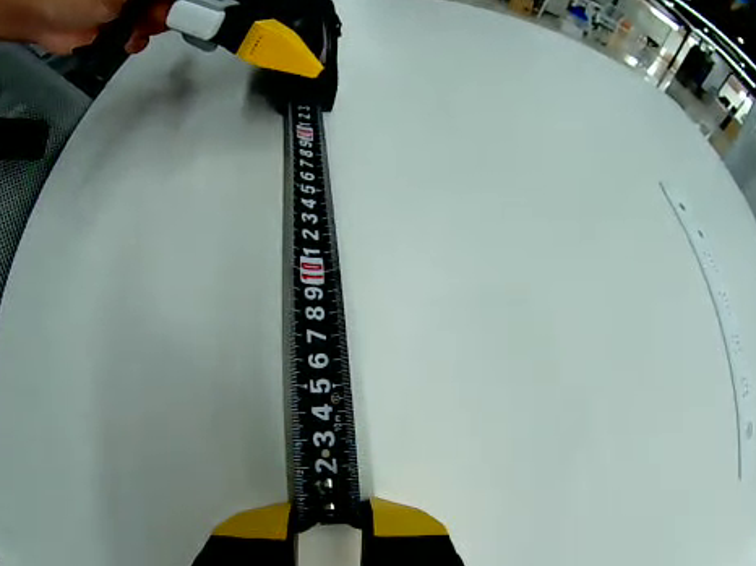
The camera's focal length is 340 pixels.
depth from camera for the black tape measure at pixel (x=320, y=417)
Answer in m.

0.117 meters

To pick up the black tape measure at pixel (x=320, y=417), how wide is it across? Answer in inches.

0.9 inches

